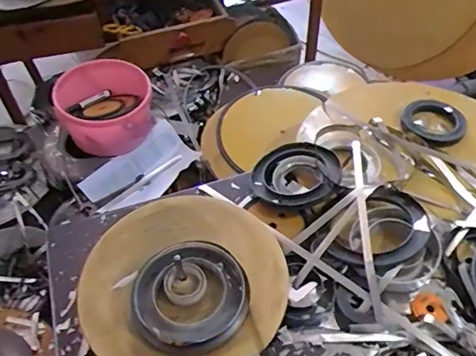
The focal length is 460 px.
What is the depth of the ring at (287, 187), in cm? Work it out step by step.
Opposite edges: (251, 175), (342, 175)
Actual span: about 15.7 cm
Span in pixels = 342 - 251 = 91 px
Depth = focal length * actual span / span in pixels = 460 * 15.7 / 91 = 79.4 cm
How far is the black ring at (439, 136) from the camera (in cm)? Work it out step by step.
Opposite edges: (404, 107), (463, 137)
Actual span: about 12.8 cm
Span in pixels = sqrt((463 - 404)^2 + (137 - 107)^2) = 66 px
Depth = focal length * actual span / span in pixels = 460 * 12.8 / 66 = 89.2 cm
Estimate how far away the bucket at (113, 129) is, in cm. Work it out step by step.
Opposite edges: (51, 100), (151, 100)
Actual span: about 23.2 cm
Span in pixels = 151 - 51 = 100 px
Depth = focal length * actual span / span in pixels = 460 * 23.2 / 100 = 106.7 cm
